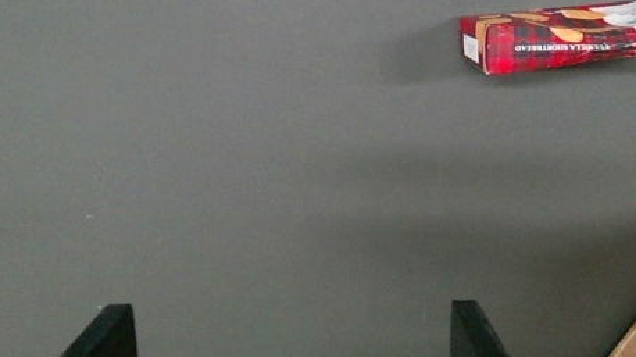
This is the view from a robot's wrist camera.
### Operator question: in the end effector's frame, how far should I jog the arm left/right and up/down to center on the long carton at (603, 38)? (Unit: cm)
23.1 right; 8.4 up

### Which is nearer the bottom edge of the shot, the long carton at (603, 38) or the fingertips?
the fingertips

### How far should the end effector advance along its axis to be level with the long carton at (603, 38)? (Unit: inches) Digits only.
11.0

